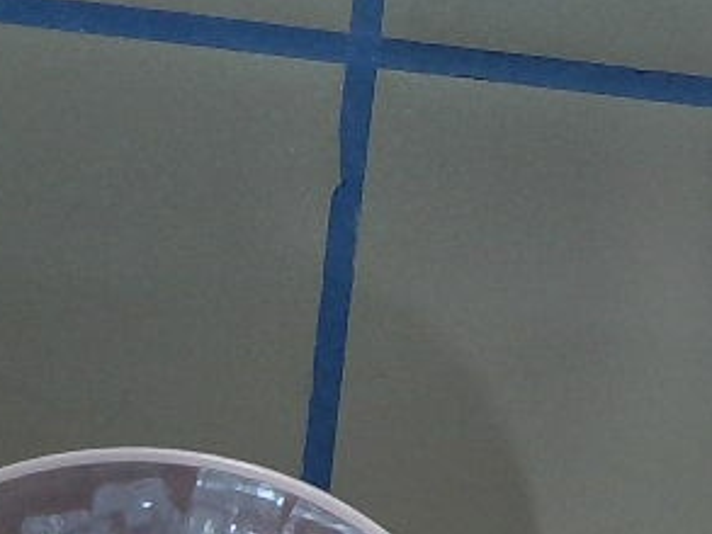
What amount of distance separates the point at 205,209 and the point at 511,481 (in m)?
0.134

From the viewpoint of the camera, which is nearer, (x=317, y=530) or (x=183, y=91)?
(x=317, y=530)

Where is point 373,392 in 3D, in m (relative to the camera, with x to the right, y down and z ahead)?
(0.006, 0.041, 0.371)

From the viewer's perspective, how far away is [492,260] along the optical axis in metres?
0.370

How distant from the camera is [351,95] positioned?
1.233 ft

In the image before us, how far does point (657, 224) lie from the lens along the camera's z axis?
1.203 feet

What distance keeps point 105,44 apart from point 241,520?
6.48 inches

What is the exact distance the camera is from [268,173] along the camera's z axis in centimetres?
37.7

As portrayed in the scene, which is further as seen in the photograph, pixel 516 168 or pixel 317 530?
pixel 516 168

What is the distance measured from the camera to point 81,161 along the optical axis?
1.251 ft

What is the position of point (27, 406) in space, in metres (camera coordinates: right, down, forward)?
(-0.105, 0.046, 0.379)

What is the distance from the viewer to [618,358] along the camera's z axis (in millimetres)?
366

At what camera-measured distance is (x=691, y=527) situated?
36.2 cm

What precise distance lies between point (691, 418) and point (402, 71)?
15.0 centimetres

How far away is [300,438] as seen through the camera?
372 mm

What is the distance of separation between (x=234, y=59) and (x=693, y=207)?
0.158 m

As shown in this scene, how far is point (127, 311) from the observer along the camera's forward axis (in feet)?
1.240

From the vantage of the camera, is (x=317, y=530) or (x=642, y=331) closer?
(x=317, y=530)

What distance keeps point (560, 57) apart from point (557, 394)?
112 millimetres

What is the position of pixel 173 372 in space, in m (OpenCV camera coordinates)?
(-0.059, 0.035, 0.376)

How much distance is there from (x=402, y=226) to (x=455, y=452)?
0.252 ft
